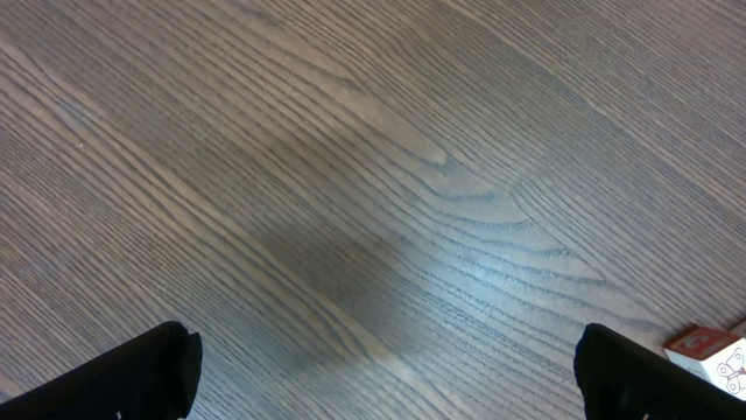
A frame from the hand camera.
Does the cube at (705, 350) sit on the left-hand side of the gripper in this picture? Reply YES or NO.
NO
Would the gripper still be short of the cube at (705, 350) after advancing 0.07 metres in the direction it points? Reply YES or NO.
YES
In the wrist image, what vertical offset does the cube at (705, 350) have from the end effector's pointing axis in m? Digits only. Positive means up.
-0.102
